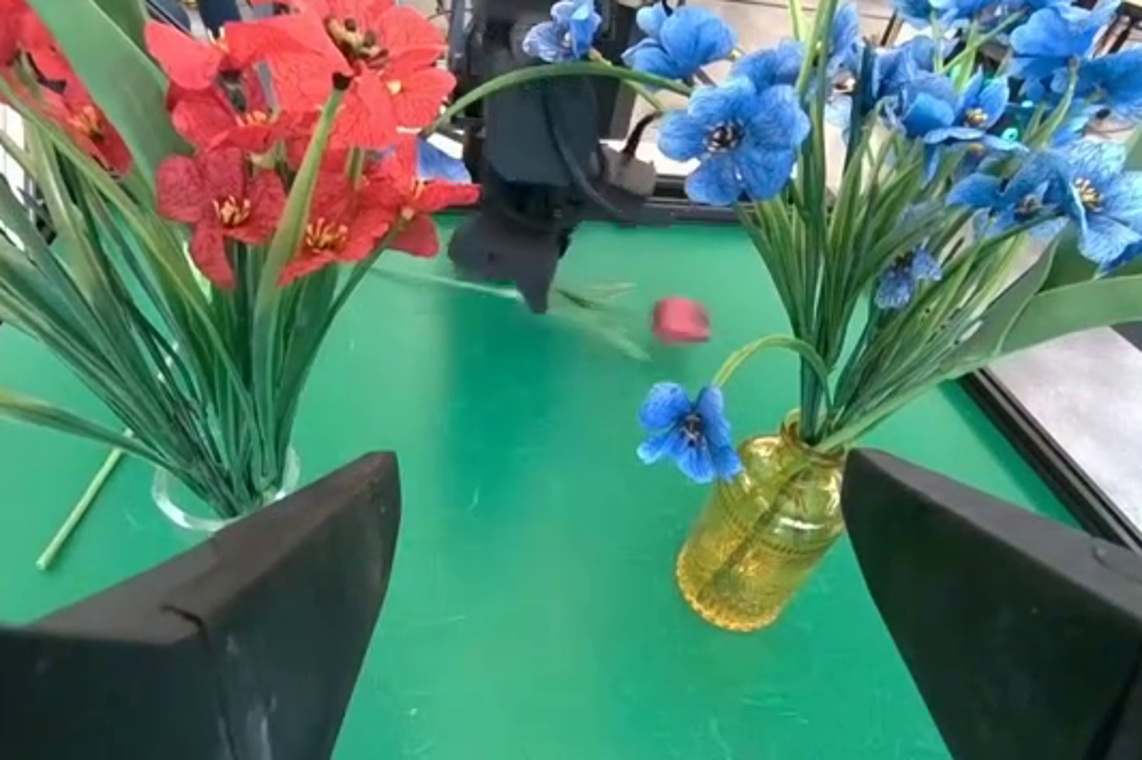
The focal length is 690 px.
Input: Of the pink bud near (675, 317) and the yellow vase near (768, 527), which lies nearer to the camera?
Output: the yellow vase
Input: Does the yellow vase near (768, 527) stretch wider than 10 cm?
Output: nope
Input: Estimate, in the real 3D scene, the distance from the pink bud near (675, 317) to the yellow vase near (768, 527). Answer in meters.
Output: 0.269 m
